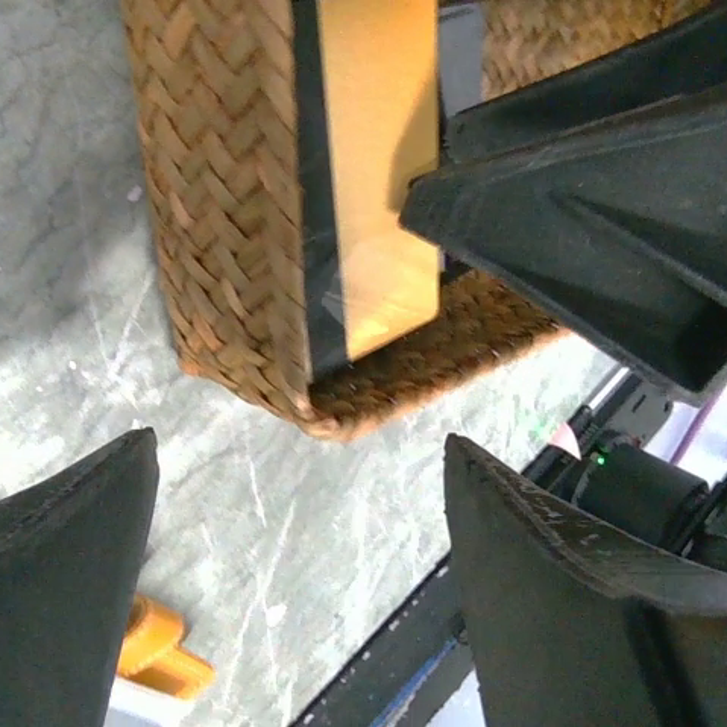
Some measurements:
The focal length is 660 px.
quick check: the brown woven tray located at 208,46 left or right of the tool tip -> Left.
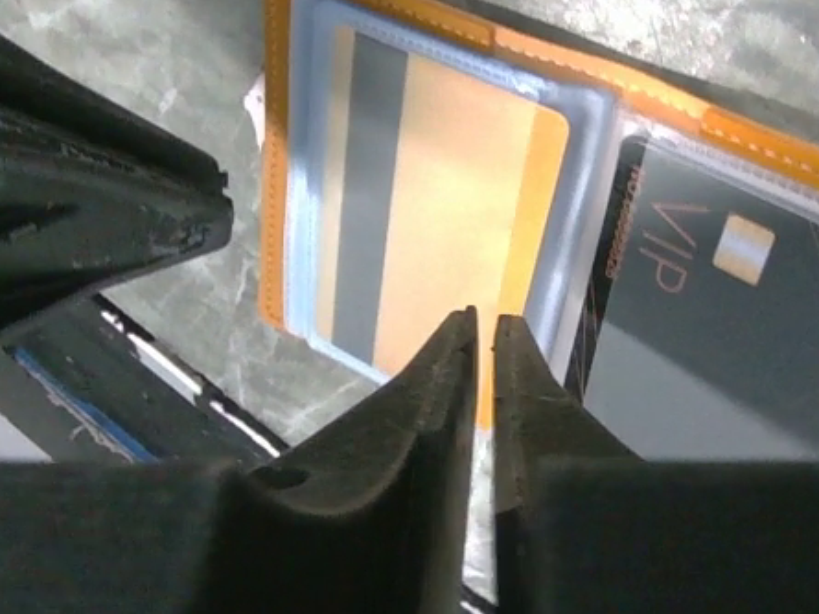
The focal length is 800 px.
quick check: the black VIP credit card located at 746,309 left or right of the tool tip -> Right.
